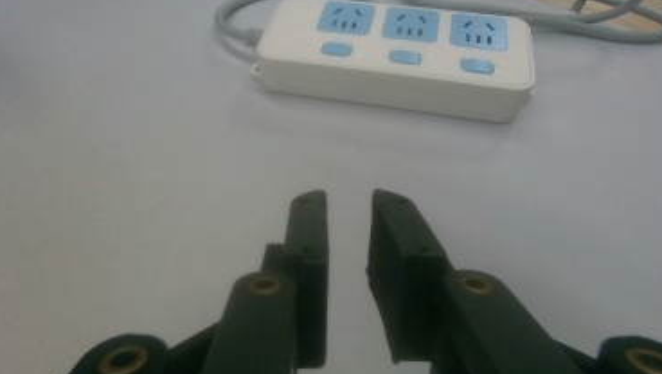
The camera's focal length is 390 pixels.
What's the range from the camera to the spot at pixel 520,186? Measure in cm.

roughly 22.0 centimeters

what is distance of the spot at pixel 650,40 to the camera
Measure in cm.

roughly 28.7 centimeters

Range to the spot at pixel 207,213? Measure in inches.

roughly 8.3 inches

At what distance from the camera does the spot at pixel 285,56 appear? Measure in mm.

roughly 239 millimeters

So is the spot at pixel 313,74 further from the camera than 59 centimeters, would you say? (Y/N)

N

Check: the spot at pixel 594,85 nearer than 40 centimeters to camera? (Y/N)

Y

